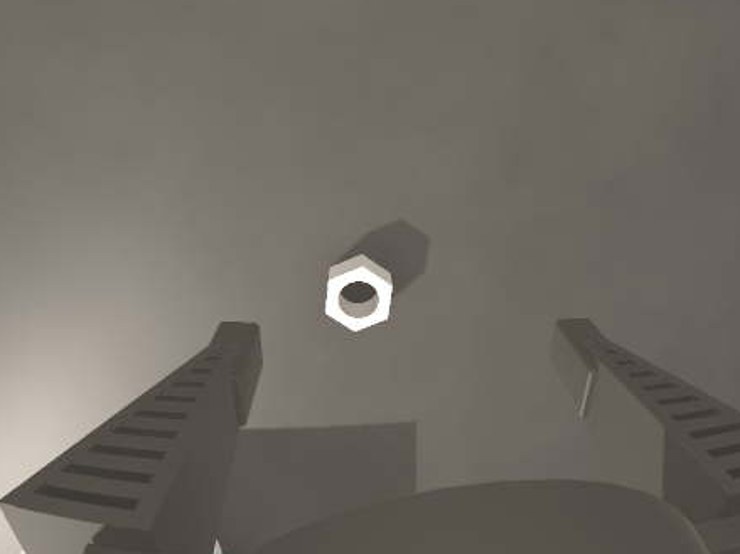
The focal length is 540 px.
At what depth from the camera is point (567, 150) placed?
208 millimetres

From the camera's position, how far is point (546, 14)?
0.607ft

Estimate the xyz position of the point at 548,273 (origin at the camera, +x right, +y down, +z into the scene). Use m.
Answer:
(0.079, -0.001, 0.230)

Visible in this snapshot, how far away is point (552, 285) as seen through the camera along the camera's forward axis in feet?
0.76

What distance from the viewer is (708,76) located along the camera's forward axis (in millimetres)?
194

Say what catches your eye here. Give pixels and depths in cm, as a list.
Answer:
- nut [358,310]: 22.6 cm

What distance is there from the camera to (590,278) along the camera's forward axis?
232 mm

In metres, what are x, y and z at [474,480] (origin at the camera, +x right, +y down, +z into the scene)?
(0.057, 0.113, 0.280)

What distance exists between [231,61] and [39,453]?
0.25m

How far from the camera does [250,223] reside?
0.22 metres

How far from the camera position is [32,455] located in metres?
0.27

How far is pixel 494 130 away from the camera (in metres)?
0.20
